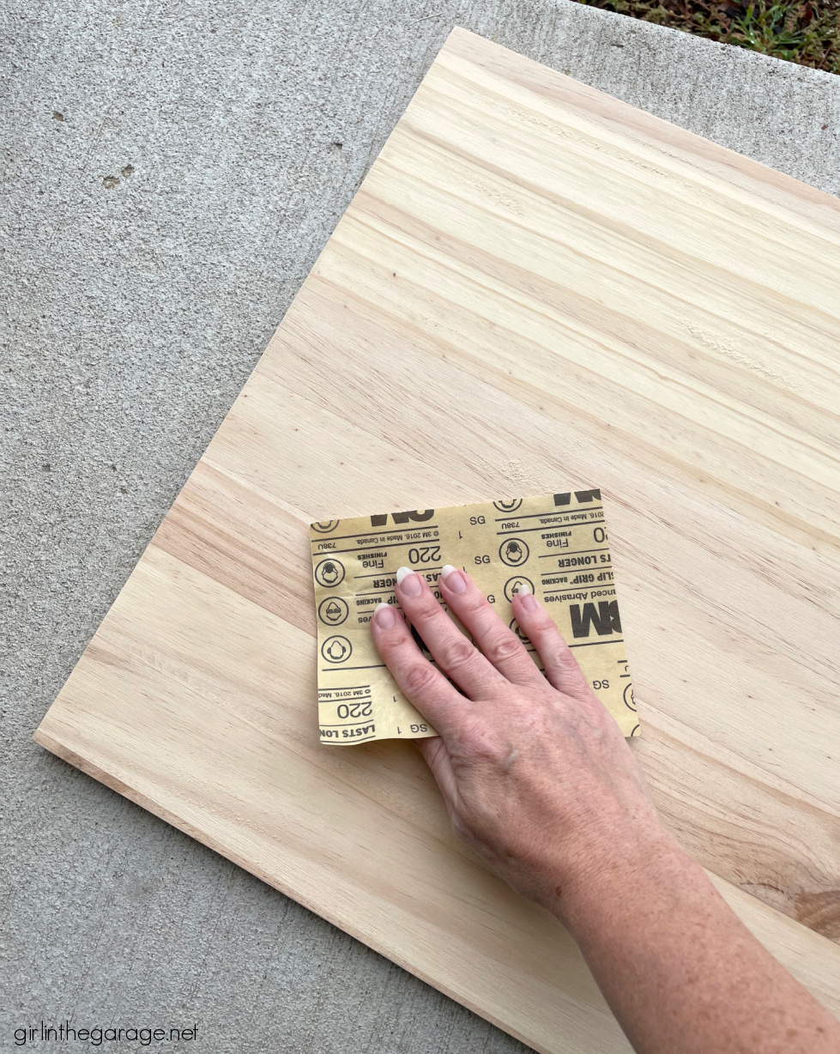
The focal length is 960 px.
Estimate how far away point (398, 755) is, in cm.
44.3
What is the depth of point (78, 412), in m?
0.541
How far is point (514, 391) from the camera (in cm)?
46.4
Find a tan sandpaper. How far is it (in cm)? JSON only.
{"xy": [493, 565], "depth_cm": 45.0}
